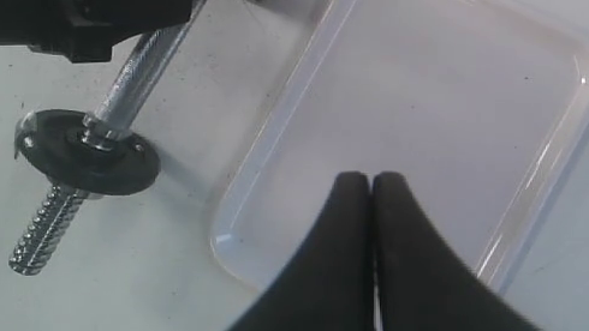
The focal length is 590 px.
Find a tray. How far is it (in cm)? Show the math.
Position in the image: (432, 100)
Opposite edges: (283, 88), (534, 223)
Apparent span = √((534 - 283)² + (223 - 88)²) = 285 px
Real span ≈ 20.7 cm
Distance from the camera = focal length · real span / apparent span = 590 · 20.7 / 285 = 42.9 cm
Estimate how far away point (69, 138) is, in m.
0.399
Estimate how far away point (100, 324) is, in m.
0.447
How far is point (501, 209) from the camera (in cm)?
40.8
